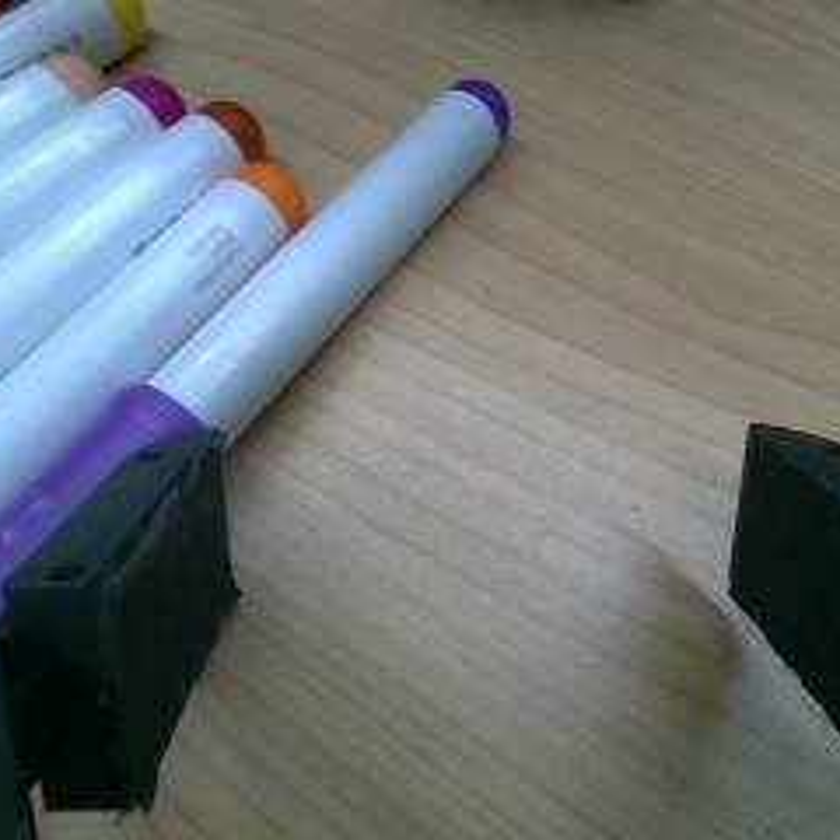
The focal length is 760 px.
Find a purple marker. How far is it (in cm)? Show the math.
Position in the image: (246, 351)
Edges: (185, 347), (252, 418)
Size in the image = √((252 - 185)² + (418 - 347)²) = 98 px
True size ≈ 1.4 cm
Distance from the camera = focal length × true size / size in the image = 760 × 1.4 / 98 = 10.9 cm
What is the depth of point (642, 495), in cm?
11.6
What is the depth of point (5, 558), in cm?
8.1
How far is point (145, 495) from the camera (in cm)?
7.1
